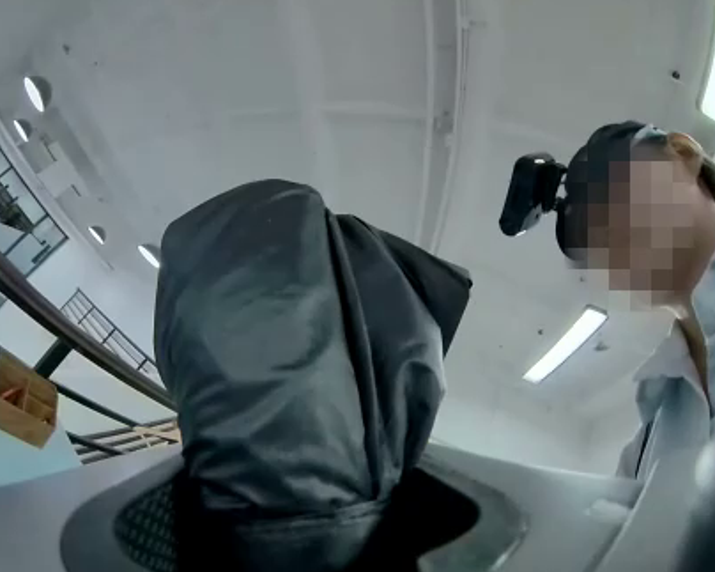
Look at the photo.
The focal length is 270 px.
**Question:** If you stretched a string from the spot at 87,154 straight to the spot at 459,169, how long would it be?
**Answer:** 6.85 m

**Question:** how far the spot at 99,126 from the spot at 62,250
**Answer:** 3.32 m

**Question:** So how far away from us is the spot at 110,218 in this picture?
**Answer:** 4.55 m

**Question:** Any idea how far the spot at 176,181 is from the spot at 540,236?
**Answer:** 5.18 m

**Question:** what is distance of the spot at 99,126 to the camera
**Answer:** 3.11 m

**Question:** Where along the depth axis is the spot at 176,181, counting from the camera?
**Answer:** 3.85 m

